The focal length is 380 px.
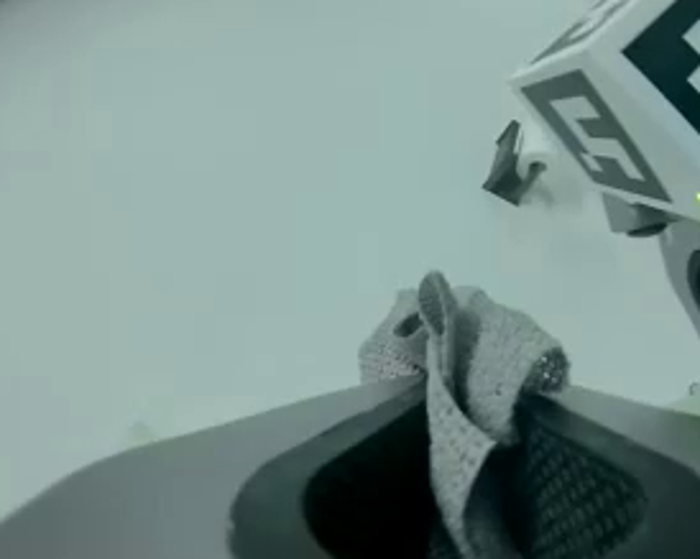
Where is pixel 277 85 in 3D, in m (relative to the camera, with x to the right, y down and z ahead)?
(-0.182, -0.427, 0.818)

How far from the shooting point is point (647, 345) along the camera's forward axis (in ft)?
2.306

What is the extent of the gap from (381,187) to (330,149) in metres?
0.135

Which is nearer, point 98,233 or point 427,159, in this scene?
point 98,233

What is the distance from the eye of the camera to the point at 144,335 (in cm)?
56.2

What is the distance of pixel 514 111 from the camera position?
3.171 ft

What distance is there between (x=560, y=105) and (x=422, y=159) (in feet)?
2.451

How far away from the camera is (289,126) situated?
30.52 inches

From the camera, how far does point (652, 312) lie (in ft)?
2.439

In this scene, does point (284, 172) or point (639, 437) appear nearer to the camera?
point (639, 437)

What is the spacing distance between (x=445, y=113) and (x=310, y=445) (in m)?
0.961

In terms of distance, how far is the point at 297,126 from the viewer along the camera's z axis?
781 mm

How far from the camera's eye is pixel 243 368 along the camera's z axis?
0.573 m

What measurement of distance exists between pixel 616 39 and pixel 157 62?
3.169ft

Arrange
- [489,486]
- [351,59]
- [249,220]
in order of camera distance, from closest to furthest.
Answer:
[489,486] < [249,220] < [351,59]

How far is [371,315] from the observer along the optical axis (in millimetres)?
642

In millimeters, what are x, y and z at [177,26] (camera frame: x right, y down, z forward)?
(-464, -592, 834)
